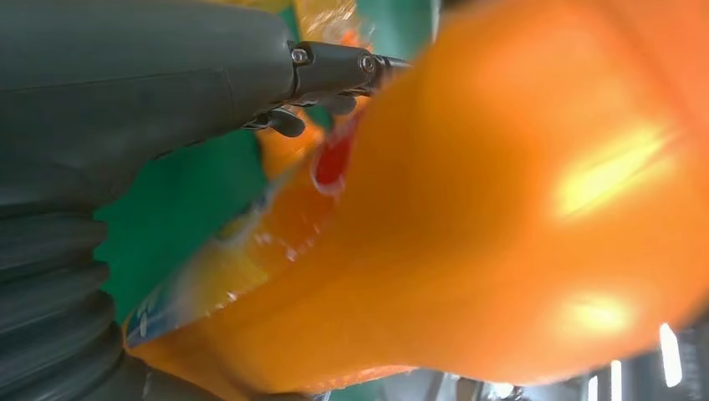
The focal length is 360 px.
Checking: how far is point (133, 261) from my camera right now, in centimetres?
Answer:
27.5 centimetres, roughly.
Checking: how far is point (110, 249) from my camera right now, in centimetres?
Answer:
25.9 centimetres, roughly.
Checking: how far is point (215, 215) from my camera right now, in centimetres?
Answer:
34.3 centimetres, roughly.
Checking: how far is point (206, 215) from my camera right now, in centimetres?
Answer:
33.3 centimetres, roughly.
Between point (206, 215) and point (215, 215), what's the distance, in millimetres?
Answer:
It comes to 11 millimetres.
